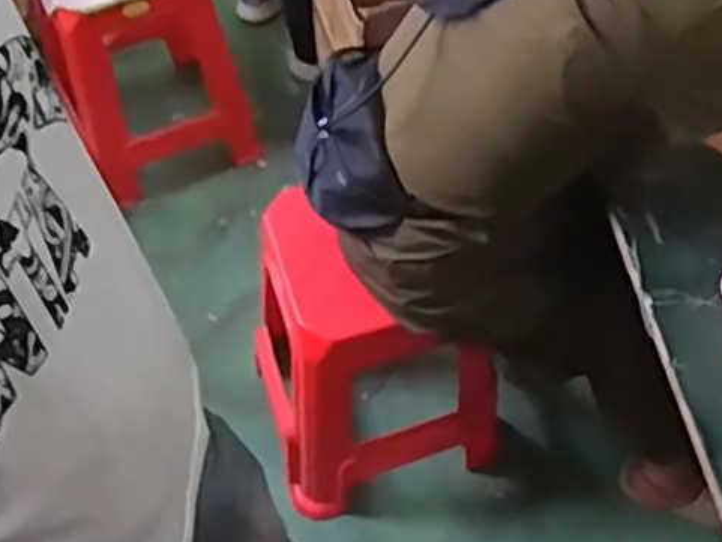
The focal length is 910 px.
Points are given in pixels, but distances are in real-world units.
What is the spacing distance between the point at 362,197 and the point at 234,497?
358 millimetres

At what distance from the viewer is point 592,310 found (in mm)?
1102

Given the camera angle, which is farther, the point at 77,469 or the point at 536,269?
the point at 536,269

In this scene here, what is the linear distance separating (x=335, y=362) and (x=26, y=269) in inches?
32.03

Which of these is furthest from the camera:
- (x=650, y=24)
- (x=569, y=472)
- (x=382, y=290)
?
(x=569, y=472)

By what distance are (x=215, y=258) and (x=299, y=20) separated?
1.616 feet

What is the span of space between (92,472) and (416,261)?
579 mm

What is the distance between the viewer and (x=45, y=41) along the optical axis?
1513 millimetres

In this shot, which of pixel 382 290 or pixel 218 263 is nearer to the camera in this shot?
pixel 382 290

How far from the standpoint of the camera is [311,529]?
144.4 centimetres

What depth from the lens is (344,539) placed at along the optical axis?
1.46m

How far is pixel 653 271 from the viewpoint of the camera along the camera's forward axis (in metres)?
0.95

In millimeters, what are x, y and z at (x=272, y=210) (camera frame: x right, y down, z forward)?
(-123, -83, 1293)

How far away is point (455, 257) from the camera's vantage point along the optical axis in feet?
3.40

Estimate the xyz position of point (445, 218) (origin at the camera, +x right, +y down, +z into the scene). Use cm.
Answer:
(9.4, -5.8, 101.2)

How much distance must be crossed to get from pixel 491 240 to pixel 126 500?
56.1cm

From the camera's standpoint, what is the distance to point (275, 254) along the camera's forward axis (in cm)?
128.7

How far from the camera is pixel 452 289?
1.07 m

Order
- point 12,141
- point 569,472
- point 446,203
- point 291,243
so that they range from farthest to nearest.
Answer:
point 569,472 > point 291,243 > point 446,203 > point 12,141

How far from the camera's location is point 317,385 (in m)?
1.24

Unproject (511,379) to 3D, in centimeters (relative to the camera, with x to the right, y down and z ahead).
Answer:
(25.3, 18.2, 151.4)

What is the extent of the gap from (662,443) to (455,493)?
357 millimetres
